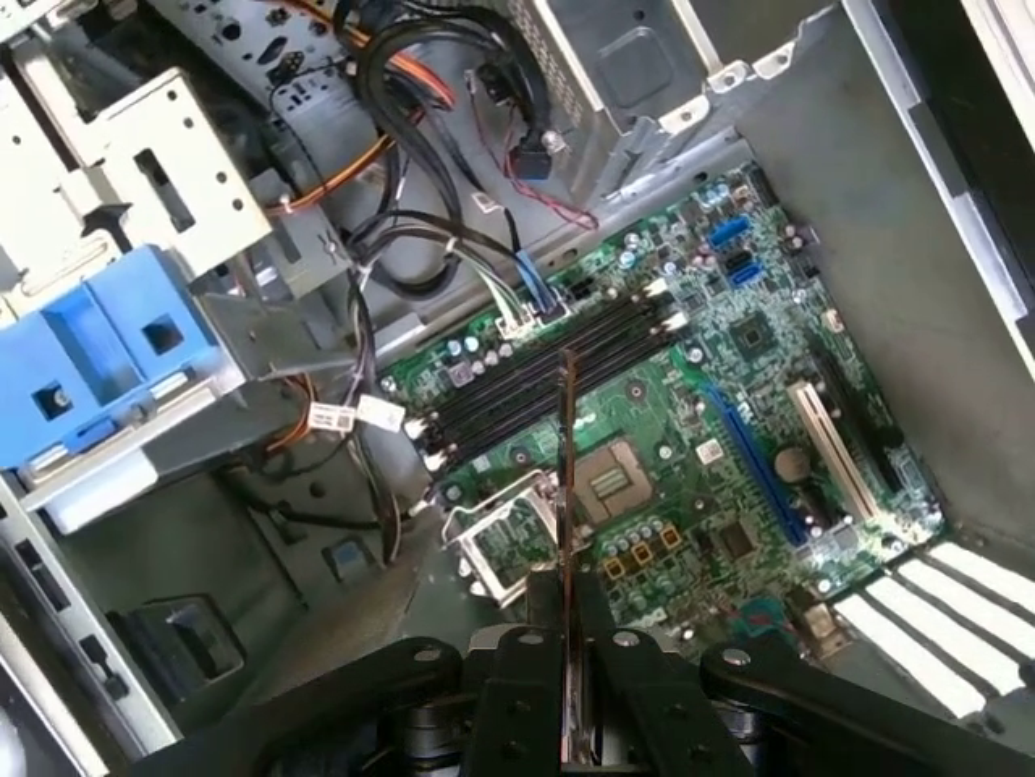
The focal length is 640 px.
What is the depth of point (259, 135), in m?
0.310
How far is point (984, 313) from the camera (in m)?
0.252
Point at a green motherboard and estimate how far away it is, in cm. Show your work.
Location: (749, 476)
Endpoints: (566, 268), (776, 627)
Size in pixels = √((776 − 566)² + (627 − 268)²) = 416 px
Actual size ≈ 24.0 cm
Distance from the camera = focal length × actual size / size in pixels = 640 × 24.0 / 416 = 36.9 cm
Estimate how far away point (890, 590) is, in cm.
35.5
